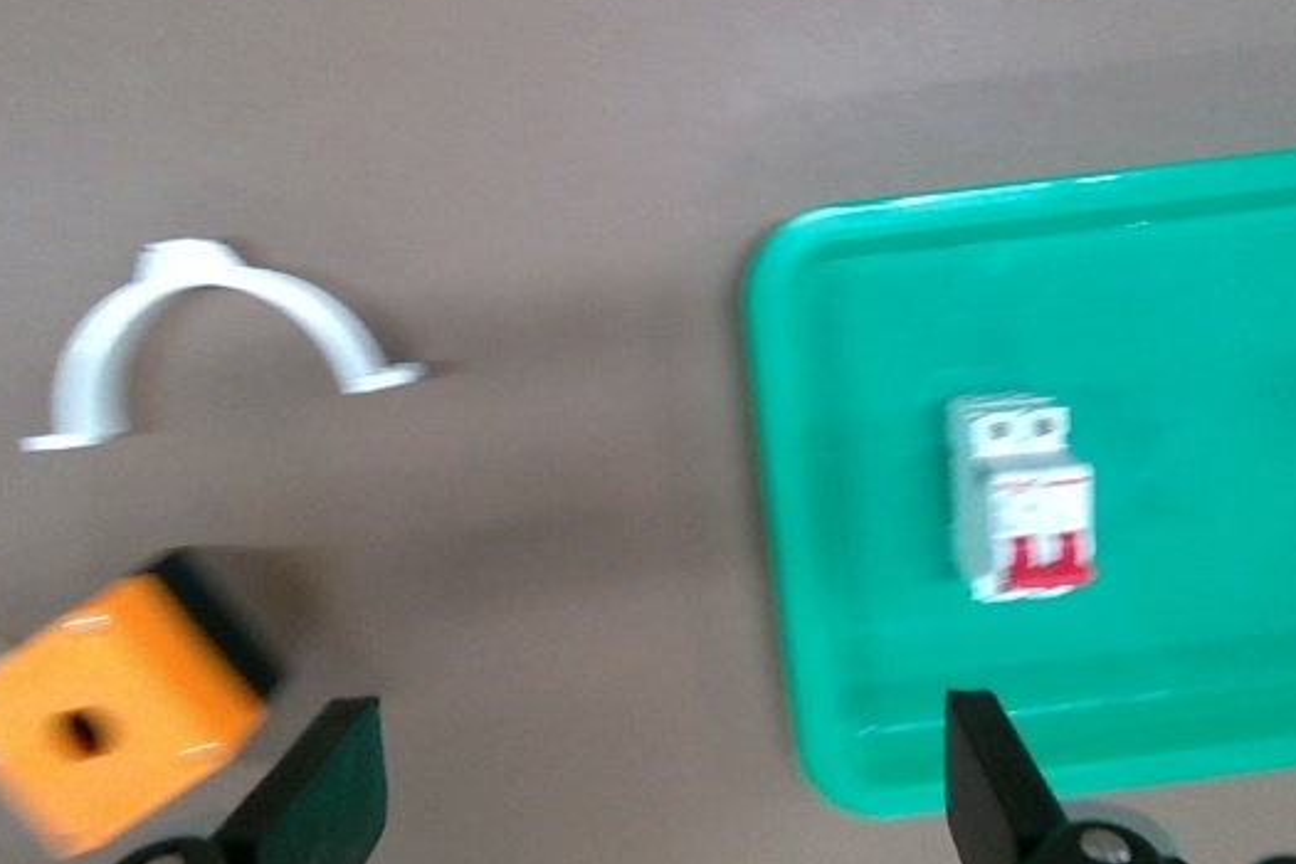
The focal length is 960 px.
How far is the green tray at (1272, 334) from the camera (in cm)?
41.4
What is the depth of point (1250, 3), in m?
0.38
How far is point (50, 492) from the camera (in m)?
0.40
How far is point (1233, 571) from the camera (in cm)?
42.2
